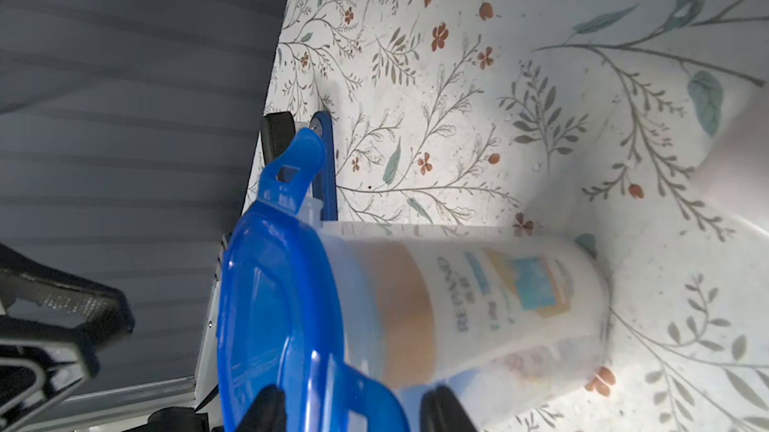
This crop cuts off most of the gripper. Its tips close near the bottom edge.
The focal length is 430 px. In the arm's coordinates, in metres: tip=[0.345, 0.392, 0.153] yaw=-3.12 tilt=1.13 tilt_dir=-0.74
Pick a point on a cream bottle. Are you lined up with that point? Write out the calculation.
Cream bottle: pixel (402, 307)
Going straight down, the gripper lands at: (361, 410)
Error right in the picture ≈ -0.017 m (as if seen from straight overhead; perspective puts the point's pixel right of the landing spot)
Error up in the picture ≈ 0.017 m
Picture right, in the arm's axes = (cos(yaw), sin(yaw)) = (cos(-3.12), sin(-3.12)) = (-1.000, -0.022)
Picture up, in the arm's axes = (-sin(yaw), cos(yaw)) = (0.022, -1.000)
Move = error right × picture right + error up × picture up = -0.017 × (-1.000, -0.022) + 0.017 × (0.022, -1.000) = (0.017, -0.017) m
New position = tip + move = (0.345, 0.392) + (0.017, -0.017) = (0.362, 0.375) m
Distance to move = √(0.017² + (-0.017)²) = 0.024 m
Lined up (within 0.02 m)? 0.024 ≥ 0.02, so no
